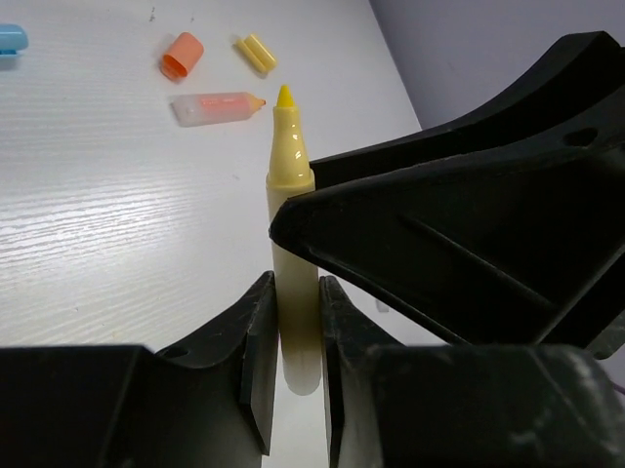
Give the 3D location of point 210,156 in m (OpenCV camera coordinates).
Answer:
(-0.092, -0.073, 0.333)

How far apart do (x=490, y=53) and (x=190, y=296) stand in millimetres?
620

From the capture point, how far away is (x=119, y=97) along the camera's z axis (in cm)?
29.0

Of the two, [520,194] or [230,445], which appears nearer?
[230,445]

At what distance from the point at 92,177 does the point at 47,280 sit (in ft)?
0.247

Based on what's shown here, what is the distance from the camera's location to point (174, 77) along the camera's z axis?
330 millimetres

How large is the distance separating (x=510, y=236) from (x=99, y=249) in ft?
0.800

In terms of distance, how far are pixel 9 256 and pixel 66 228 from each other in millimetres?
34

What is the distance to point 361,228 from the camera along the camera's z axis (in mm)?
104

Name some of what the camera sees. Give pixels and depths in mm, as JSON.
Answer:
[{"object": "yellow marker", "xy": [291, 175], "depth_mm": 107}]

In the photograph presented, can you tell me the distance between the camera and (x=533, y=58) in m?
0.587

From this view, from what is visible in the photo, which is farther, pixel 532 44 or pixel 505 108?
pixel 532 44

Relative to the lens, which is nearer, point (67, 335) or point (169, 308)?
point (67, 335)

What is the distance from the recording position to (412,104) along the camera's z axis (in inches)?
28.57

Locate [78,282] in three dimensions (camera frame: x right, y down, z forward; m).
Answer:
(-0.147, 0.027, 0.235)

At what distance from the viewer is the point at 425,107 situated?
0.710m

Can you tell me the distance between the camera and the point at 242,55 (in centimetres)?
40.0

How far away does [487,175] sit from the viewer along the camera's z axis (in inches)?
3.74
